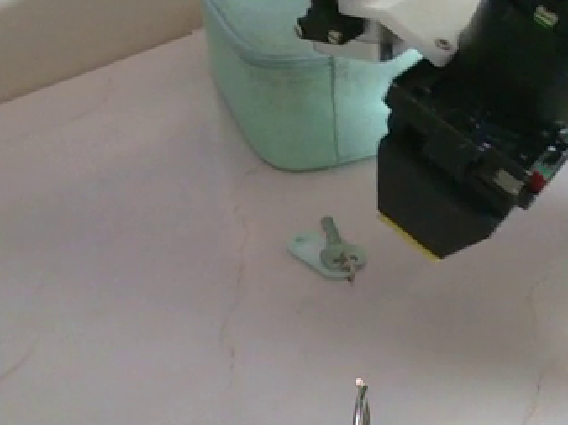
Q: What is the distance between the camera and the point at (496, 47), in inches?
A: 8.8 in
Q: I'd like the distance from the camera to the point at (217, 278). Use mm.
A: 390 mm
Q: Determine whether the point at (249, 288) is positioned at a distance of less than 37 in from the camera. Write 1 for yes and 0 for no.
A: 1
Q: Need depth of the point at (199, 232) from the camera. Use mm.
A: 425 mm
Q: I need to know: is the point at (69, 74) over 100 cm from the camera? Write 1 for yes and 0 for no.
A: 0
